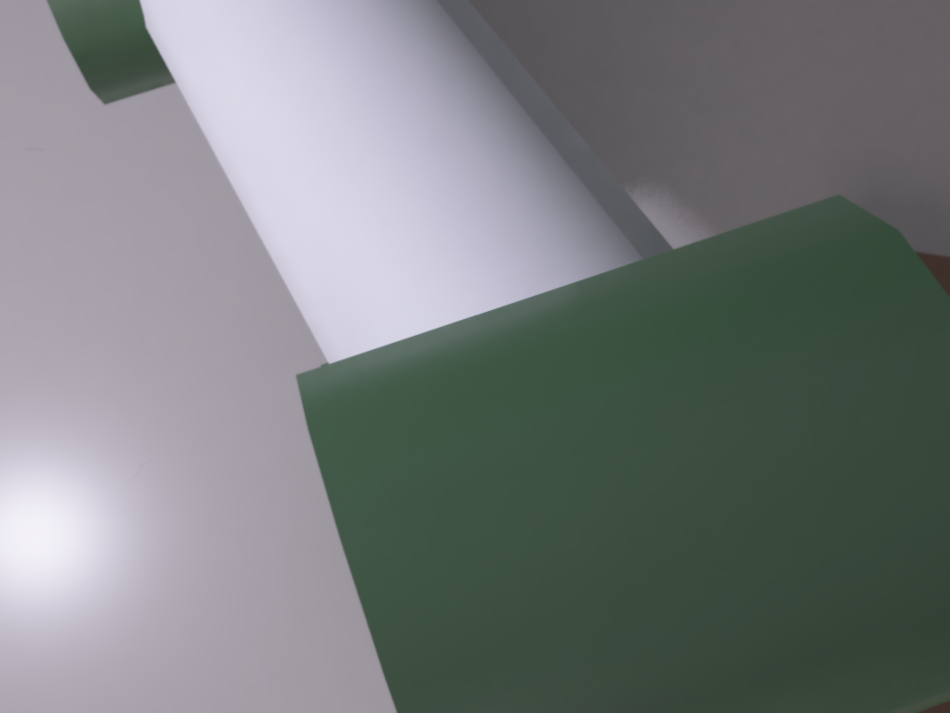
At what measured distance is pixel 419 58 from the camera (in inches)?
9.28

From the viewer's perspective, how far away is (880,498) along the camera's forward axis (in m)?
0.170

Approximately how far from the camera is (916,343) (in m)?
0.175

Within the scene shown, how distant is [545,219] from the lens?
209 millimetres

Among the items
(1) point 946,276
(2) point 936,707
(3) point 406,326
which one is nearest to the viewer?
(3) point 406,326

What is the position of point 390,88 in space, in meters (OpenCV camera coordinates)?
(-0.015, -0.048, 0.232)

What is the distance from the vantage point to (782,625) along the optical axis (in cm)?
17.1

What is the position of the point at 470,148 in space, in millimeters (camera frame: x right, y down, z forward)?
(-1, -35, 220)

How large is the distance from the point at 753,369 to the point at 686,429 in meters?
0.013

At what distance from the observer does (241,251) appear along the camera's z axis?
0.486 m

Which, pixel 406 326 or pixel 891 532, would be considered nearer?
pixel 891 532

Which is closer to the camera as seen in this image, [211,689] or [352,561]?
[352,561]

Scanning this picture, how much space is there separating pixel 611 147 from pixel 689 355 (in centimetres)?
33.0

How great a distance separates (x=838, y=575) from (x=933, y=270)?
323 mm

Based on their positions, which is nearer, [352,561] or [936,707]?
[352,561]

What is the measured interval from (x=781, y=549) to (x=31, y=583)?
1.153ft

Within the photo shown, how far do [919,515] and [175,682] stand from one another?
13.14 inches

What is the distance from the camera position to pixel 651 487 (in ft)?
0.557

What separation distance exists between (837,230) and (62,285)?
0.356 meters

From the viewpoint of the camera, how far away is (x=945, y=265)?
46.6 centimetres

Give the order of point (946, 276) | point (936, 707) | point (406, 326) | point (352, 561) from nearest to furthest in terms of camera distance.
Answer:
point (352, 561) → point (406, 326) → point (936, 707) → point (946, 276)

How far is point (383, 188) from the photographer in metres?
0.220

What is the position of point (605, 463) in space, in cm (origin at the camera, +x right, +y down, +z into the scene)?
(1.7, 1.4, 17.0)
